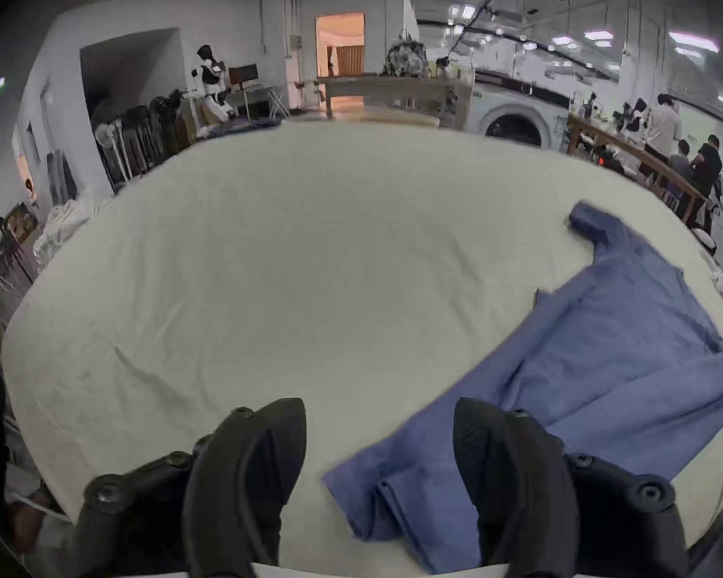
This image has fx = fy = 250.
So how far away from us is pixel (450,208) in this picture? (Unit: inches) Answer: 13.5 inches
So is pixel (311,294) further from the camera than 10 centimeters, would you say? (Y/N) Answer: Y
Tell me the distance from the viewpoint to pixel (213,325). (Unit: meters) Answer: 0.211 meters
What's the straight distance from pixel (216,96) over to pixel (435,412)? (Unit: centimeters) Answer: 401.0 centimeters
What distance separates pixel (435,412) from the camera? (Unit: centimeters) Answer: 16.1 centimeters
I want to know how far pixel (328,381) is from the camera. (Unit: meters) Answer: 0.179 meters
